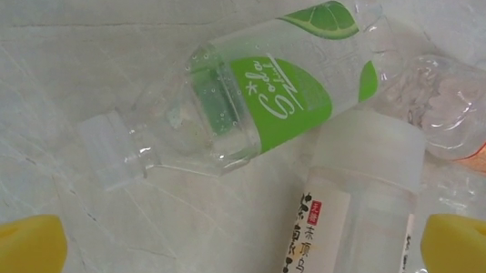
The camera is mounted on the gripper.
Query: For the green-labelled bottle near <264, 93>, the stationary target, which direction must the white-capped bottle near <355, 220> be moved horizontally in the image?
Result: left
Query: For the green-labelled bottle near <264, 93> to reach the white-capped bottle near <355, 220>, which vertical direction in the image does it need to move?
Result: down
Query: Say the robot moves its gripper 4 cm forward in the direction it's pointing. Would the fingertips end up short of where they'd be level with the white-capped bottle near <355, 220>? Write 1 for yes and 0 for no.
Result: 1
